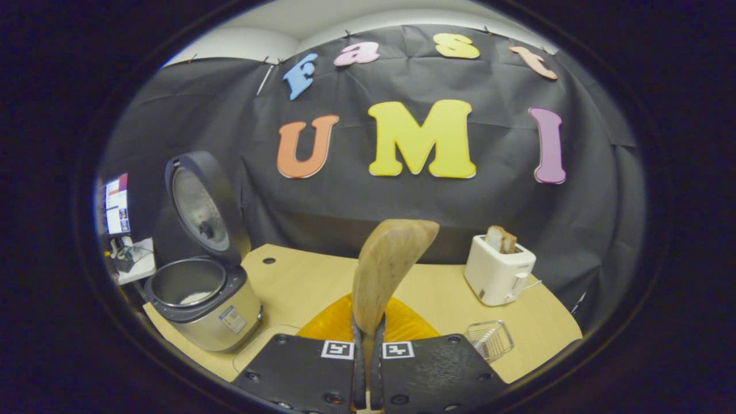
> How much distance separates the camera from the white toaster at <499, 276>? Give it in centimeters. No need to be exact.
approximately 35 cm
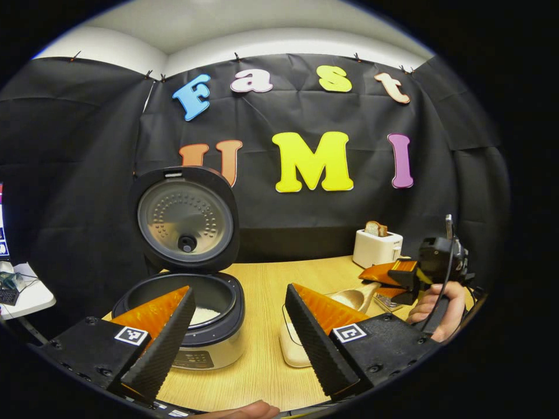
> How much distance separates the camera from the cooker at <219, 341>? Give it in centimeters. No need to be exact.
approximately 16 cm
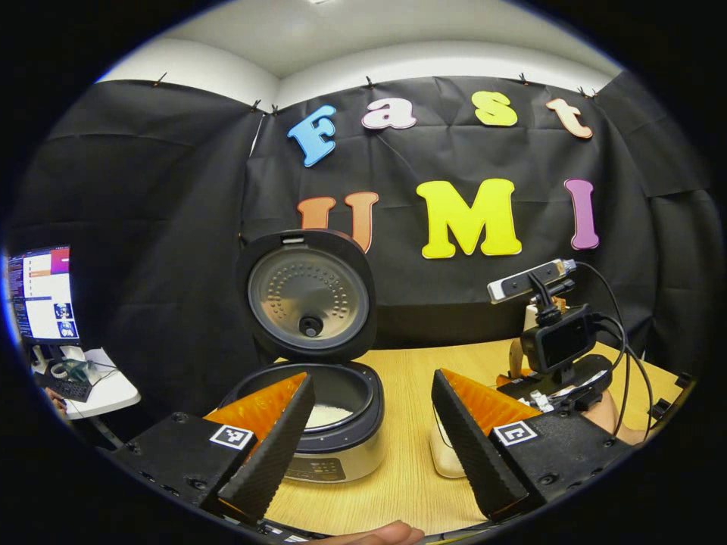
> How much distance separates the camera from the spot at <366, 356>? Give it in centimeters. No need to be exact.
approximately 76 cm
